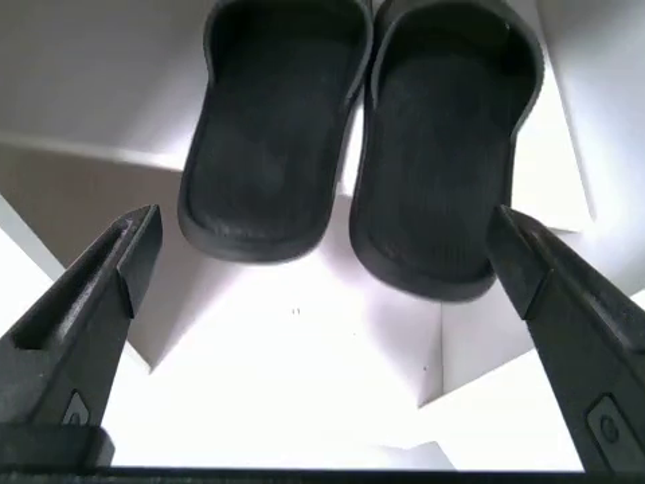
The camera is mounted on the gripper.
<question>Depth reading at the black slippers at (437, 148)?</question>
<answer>23.9 centimetres</answer>
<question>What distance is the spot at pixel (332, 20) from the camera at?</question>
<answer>26.2 centimetres</answer>
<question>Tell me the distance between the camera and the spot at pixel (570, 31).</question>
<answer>24.7 centimetres</answer>
